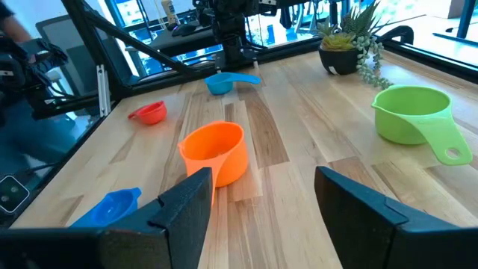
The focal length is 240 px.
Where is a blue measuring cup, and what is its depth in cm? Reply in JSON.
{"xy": [219, 81], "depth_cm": 59.6}
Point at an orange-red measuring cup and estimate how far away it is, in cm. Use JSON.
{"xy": [213, 149], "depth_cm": 34.3}
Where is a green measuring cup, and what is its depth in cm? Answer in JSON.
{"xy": [414, 119], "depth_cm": 26.5}
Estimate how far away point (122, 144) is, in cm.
47.6
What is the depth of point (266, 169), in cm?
32.5
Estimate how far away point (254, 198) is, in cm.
28.7
